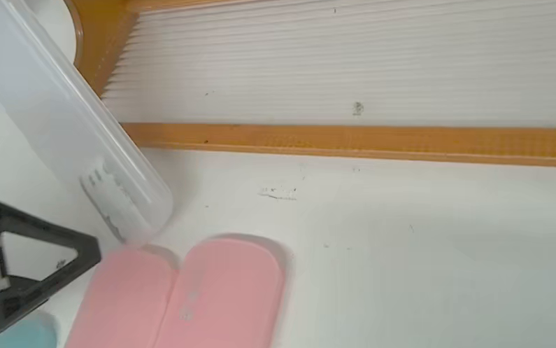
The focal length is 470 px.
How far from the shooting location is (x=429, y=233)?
12.07 inches

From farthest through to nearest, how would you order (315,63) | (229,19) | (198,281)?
1. (229,19)
2. (315,63)
3. (198,281)

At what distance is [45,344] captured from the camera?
12.61 inches

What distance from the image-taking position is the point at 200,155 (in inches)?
14.76

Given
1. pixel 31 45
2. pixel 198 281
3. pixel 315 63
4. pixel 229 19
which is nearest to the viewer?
pixel 31 45

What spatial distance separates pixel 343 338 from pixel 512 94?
178mm

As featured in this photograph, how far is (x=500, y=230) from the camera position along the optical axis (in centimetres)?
30.0

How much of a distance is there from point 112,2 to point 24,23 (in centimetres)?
21.5

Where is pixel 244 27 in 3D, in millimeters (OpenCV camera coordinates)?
(-33, -120, 421)

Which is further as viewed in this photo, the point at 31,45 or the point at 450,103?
the point at 450,103

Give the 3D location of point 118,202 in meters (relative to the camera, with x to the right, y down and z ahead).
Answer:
(-0.117, 0.020, 0.326)

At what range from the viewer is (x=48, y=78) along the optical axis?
282 millimetres

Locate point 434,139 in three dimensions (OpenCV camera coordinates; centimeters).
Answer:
(9.1, -1.9, 31.5)

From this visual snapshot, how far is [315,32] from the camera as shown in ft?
1.301

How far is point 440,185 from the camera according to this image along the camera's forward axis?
12.62 inches

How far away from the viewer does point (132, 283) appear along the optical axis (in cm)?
32.9

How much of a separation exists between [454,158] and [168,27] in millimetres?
281

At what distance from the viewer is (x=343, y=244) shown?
0.314 m

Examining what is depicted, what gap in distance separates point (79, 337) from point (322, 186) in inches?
7.93

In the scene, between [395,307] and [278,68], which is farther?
[278,68]

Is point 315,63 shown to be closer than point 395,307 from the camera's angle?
No

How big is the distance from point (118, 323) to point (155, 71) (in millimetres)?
216
